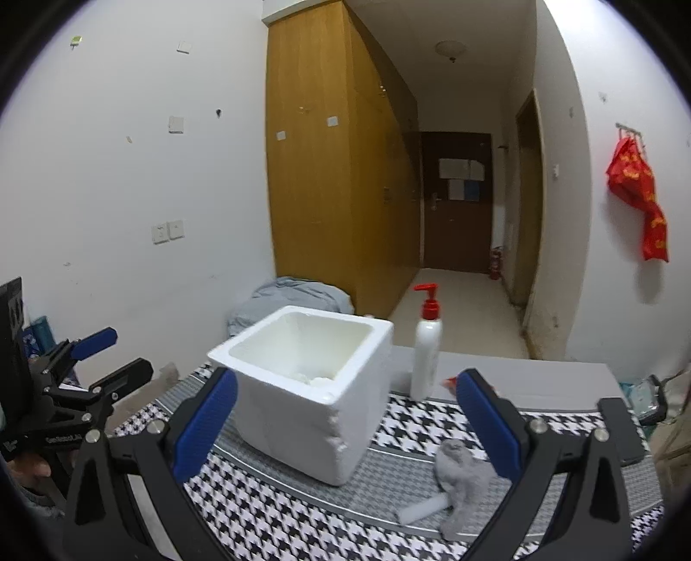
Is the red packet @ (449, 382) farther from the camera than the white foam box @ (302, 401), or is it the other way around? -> The red packet.
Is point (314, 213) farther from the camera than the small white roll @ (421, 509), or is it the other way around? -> Point (314, 213).
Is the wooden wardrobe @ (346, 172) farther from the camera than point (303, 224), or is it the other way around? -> Point (303, 224).
